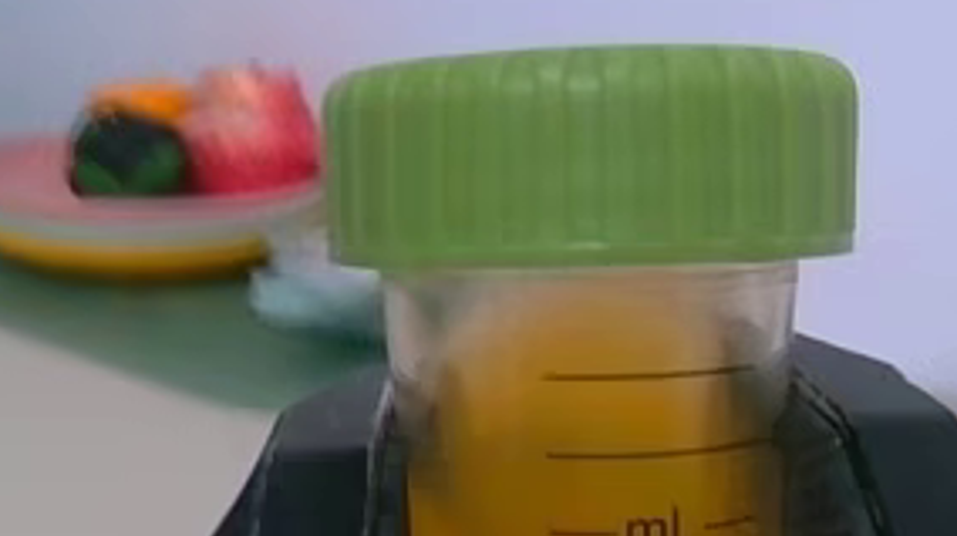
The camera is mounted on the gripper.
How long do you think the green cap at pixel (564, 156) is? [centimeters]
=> 3.3
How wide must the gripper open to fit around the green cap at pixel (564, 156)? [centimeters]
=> 1.2
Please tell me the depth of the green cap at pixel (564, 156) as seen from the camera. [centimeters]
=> 7.6
